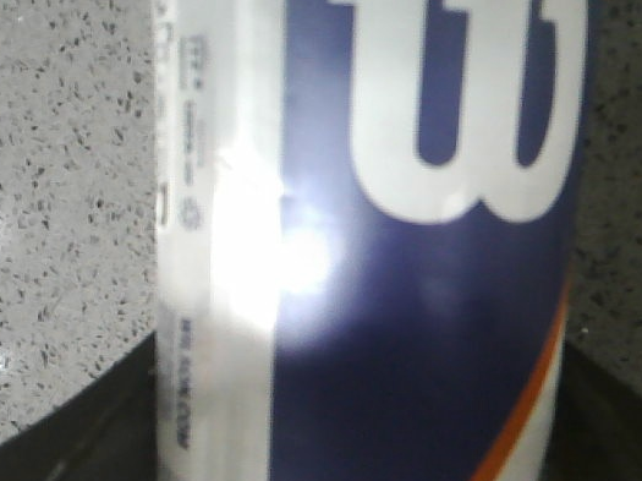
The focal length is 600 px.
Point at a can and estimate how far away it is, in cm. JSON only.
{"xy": [373, 82], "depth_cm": 7.6}
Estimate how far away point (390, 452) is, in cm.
8.5
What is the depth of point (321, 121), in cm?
7.7
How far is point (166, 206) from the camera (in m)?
0.090
